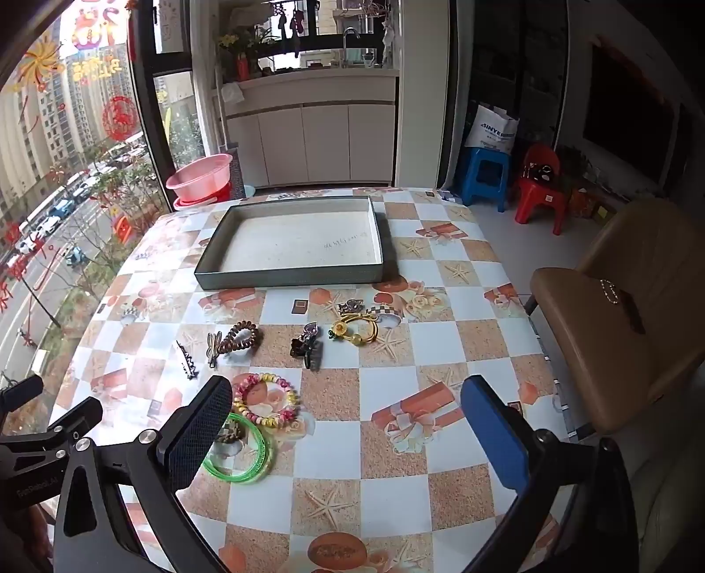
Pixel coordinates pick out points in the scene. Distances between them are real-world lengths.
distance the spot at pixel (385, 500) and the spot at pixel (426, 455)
2.4 inches.
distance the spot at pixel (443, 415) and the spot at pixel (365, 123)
66.1 inches.
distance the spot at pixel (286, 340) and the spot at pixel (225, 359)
3.3 inches.
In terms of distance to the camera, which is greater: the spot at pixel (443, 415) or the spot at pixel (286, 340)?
The spot at pixel (286, 340).
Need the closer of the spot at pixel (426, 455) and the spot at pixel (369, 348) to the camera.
The spot at pixel (426, 455).
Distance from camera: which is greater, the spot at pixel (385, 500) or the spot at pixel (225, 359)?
The spot at pixel (225, 359).
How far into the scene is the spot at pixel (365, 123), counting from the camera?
55.7 inches.
